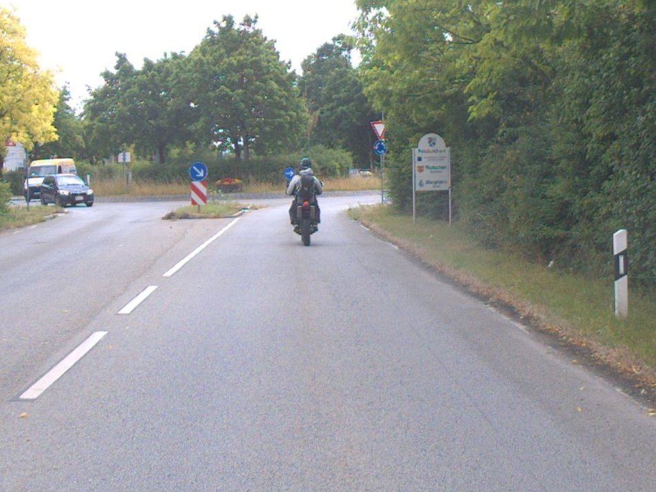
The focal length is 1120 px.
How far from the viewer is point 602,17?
14.5 metres

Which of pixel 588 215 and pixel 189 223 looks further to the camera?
pixel 189 223

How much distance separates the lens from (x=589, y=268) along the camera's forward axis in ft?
53.1

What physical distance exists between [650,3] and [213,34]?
53.0m

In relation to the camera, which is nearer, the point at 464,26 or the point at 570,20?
the point at 570,20

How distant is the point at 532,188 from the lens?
1880 cm

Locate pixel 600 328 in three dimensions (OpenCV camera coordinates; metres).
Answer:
(2.52, 0.73, 10.52)

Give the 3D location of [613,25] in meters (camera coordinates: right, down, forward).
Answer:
(3.74, -2.76, 14.68)

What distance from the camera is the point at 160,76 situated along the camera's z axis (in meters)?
68.9

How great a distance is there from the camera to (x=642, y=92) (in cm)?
1346

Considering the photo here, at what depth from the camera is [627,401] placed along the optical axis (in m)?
7.77

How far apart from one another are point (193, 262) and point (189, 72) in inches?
1776

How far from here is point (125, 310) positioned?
12309 mm

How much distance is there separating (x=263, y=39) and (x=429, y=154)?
33.0 m

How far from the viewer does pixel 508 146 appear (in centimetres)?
2219

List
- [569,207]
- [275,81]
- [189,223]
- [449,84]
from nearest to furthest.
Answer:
[569,207], [449,84], [189,223], [275,81]

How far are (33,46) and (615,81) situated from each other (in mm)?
28198

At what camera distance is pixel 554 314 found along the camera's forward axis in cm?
1172

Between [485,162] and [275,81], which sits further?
[275,81]

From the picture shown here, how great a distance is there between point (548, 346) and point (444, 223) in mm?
22463

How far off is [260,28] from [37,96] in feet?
89.5

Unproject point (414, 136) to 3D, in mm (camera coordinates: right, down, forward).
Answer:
(2697, -3281, 35179)

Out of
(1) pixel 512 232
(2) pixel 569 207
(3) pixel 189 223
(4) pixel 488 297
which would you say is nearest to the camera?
(4) pixel 488 297
